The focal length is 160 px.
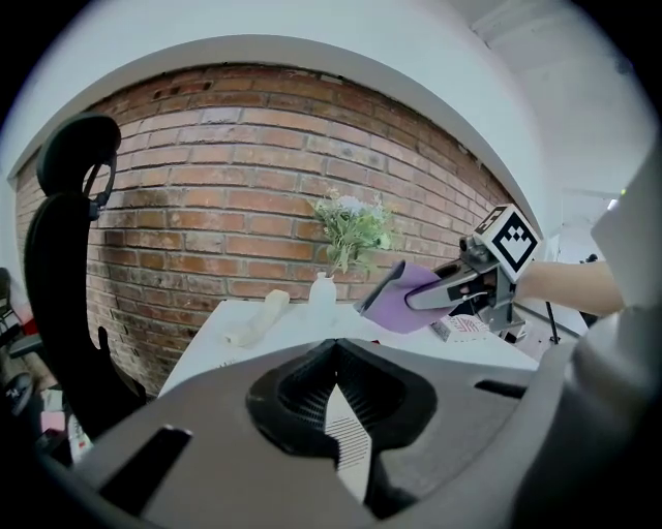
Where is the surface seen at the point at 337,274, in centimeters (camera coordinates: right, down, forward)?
(1.7, 3.4, 46.7)

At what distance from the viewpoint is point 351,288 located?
0.492 metres

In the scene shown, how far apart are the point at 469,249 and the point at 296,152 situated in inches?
17.01

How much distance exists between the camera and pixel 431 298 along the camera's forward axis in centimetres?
18.5

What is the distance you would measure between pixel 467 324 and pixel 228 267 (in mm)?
689

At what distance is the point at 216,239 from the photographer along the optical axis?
0.352m

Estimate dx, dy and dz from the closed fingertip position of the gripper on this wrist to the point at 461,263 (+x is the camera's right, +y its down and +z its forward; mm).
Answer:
(182, -52, 81)

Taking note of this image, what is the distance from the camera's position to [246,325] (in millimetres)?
273

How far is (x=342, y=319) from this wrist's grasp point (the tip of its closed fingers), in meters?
0.310

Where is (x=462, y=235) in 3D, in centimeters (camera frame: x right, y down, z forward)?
(60.3, -13.0, 59.1)

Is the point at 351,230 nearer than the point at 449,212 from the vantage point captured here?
Yes

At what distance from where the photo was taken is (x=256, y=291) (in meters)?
0.412

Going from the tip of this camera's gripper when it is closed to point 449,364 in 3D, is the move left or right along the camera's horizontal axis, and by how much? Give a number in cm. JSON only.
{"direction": "right", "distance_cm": 4.8}

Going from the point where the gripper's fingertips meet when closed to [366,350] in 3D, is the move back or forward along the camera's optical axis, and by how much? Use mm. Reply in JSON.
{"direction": "back", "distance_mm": 26}

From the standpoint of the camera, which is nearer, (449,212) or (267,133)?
(267,133)

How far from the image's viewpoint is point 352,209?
12.17 inches

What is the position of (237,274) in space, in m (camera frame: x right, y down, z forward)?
(-0.257, 0.030, 0.387)

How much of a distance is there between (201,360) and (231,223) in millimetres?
313

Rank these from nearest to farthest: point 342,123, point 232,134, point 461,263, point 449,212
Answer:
point 461,263 < point 232,134 < point 342,123 < point 449,212

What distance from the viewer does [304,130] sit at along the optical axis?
34.2 cm

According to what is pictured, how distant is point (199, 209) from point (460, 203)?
3.098 feet

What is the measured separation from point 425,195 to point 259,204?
544 millimetres

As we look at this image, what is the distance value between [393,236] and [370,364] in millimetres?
479

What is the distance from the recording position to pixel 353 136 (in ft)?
1.239

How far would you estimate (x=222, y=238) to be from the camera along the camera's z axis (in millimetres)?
356

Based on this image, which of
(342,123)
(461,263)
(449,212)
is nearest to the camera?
(461,263)

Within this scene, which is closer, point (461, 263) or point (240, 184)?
point (461, 263)
